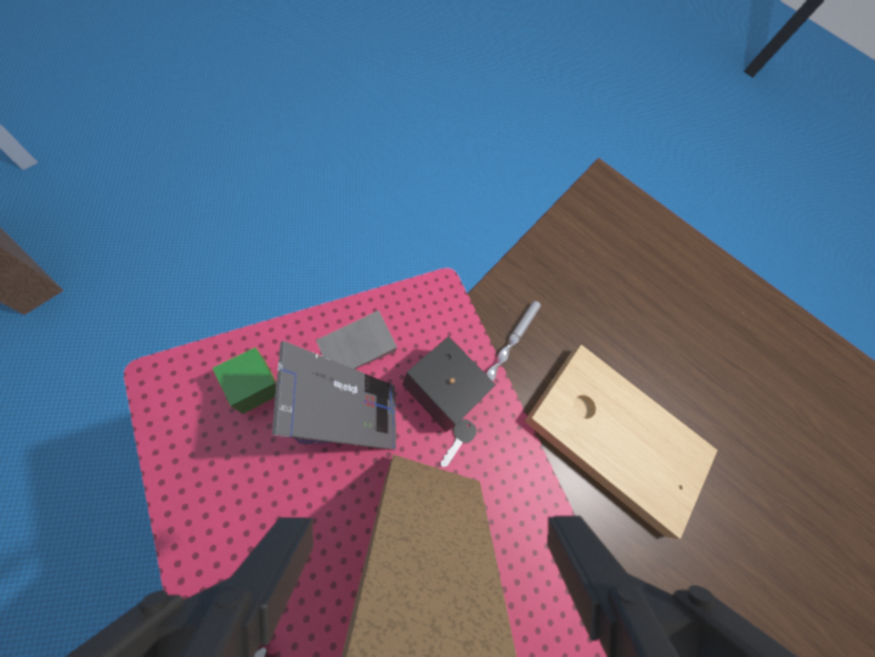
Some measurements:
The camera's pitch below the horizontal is 65°.
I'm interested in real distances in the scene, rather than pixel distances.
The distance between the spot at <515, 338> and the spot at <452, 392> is 5.1 inches.
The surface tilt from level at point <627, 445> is 0°.
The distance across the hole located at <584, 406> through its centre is 1.1 inches.
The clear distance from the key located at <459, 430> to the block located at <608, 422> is 2.3 inches.
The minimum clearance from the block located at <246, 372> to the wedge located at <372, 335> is 2.1 inches.
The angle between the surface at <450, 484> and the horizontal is 58°.
